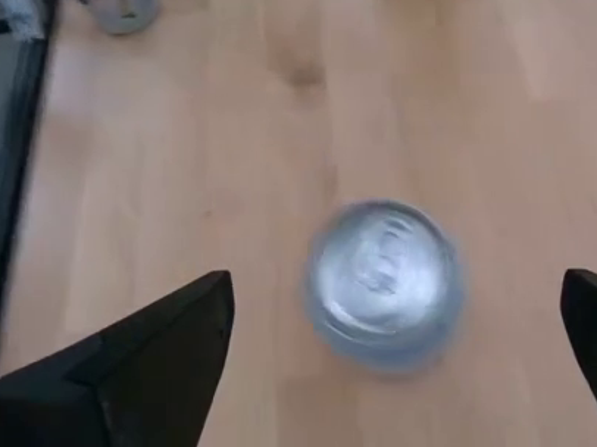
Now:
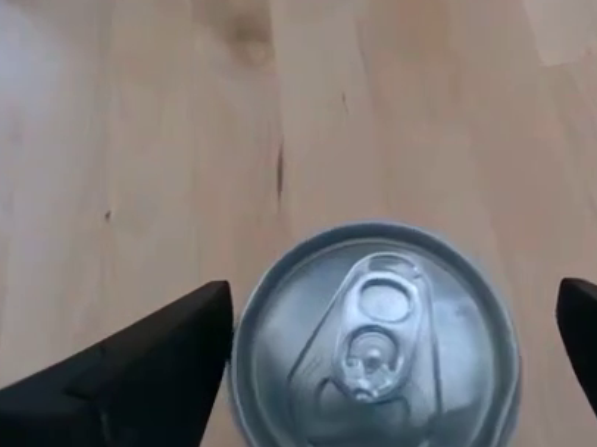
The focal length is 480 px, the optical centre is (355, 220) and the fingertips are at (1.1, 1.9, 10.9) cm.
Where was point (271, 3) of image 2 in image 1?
[324, 55]
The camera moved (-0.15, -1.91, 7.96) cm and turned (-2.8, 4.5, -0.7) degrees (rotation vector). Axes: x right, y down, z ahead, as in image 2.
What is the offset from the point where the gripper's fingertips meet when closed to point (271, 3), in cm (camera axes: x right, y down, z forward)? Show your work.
Match in image 1: (324, 55)
Lens distortion: small
Without the rotation = (324, 55) rotated by (2.8, -4.5, 0.7) degrees = (287, 26)
Shift in y = 26 - 3 = 23 px
Pixels from centre = 26 - 220 = -194 px
Depth = (focal length × move down - pixels from centre × move ahead) / shift = (480 × (-1.91) - (-194) × 7.96) / 23 = (-916.8 - (-1544.24)) / 23 = 627.44 / 23 = 27.3 cm
Right of the camera ≈ -4.8 cm
Down from the camera ≈ -12.5 cm
From the fingertips = (right, down, depth) - fingertips = (-4.8, -12.5, 27.3) - (1.1, 1.9, 10.9) = (-5.9, -14.4, 16.4) cm
If I closed now, would that point be between the fingertips? no
